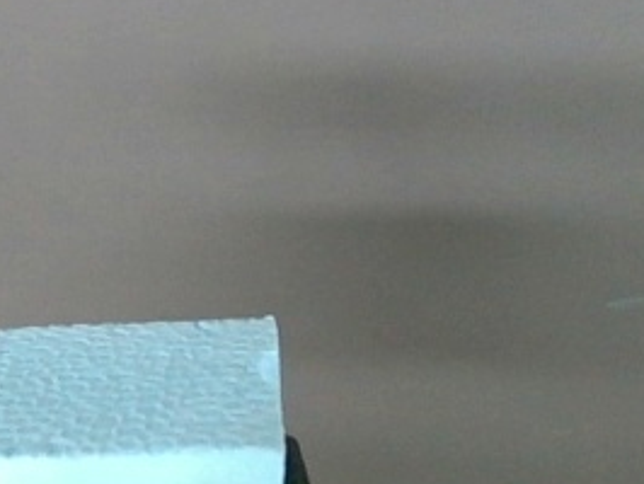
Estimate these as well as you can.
Input: Say which is nearer to the lens: point (182, 337) or point (635, 83).
Output: point (182, 337)
Input: Along the viewing direction, how far away is point (59, 216) in inches?
Output: 17.1 in
Input: Point (260, 209) or point (37, 424), which one's closer?
Output: point (37, 424)
Input: What's the as-the-crow-flies distance from point (577, 337) to point (37, 424) in inches?
Output: 15.1 in
Input: Say the depth of point (577, 337). I need it in inches.
Output: 19.0 in
Input: What's the camera depth reading for point (577, 470) in inches?
Output: 20.0 in
